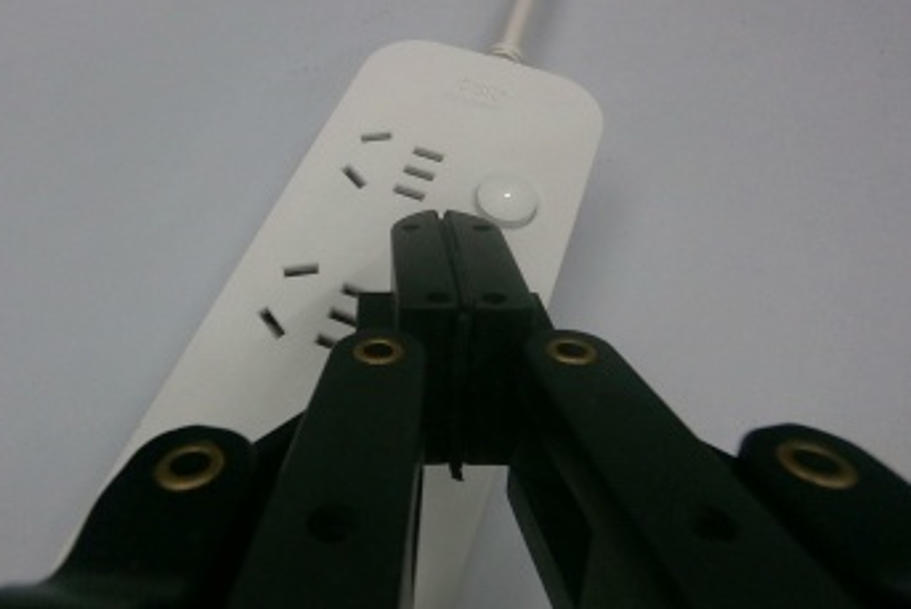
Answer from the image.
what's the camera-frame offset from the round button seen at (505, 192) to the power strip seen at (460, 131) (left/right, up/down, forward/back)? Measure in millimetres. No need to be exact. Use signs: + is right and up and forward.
[-10, +18, +12]
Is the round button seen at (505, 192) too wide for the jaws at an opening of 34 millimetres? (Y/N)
N
